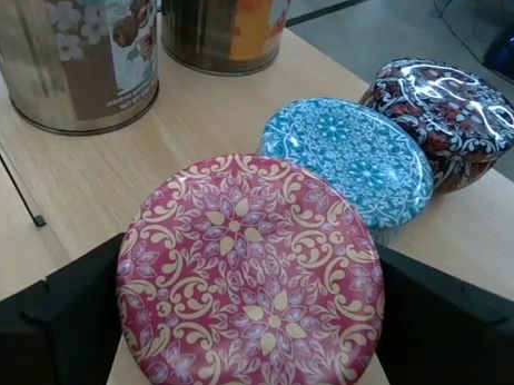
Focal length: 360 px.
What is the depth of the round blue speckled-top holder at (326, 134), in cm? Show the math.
Real size ≈ 6.0 cm
Opposite edges: (285, 105), (422, 210)
Size in the image = √((422 - 285)² + (210 - 105)²) = 173 px
Depth = focal length · real size / size in the image = 360 · 6.0 / 173 = 12.5 cm
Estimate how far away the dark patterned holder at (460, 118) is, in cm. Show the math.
Real size ≈ 6.0 cm
Opposite edges: (399, 60), (490, 167)
Size in the image = √((490 - 399)² + (167 - 60)²) = 140 px
Depth = focal length · real size / size in the image = 360 · 6.0 / 140 = 15.4 cm
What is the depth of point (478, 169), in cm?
14.5
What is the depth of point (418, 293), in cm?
7.4
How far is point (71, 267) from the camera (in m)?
0.081
